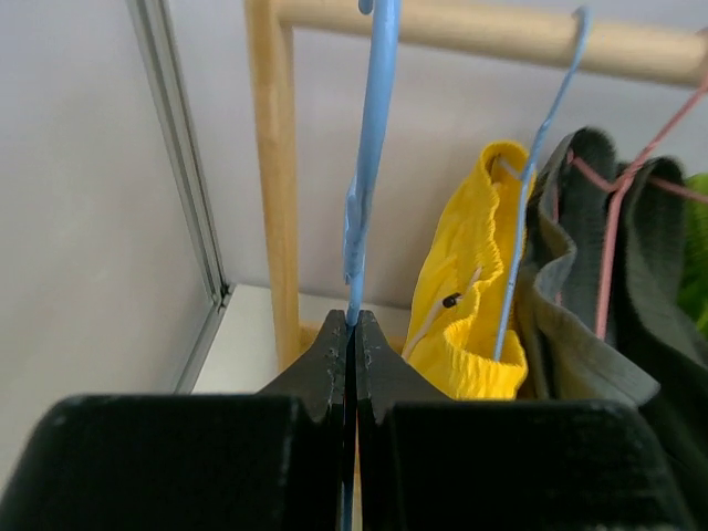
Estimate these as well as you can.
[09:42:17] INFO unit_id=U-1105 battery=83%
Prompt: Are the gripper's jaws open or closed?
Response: Closed around the blue hanger

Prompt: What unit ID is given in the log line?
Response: The unit ID is U-1105.

Prompt: In this picture, how far from the camera is the point at (470,300)? (Unit: mm) Digits only.
Response: 320

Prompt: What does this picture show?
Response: A black gripper is holding a light blue hanger near a wooden rack with clothes hanging on it.

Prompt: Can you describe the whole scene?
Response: A light wooden rack stands against pale walls, with yellow, dark grey and green fabric items hanging on the right side. Blue and pink hangers hang from its rail. In front, a black two-fingered gripper is at the lower end of a light blue hanger.

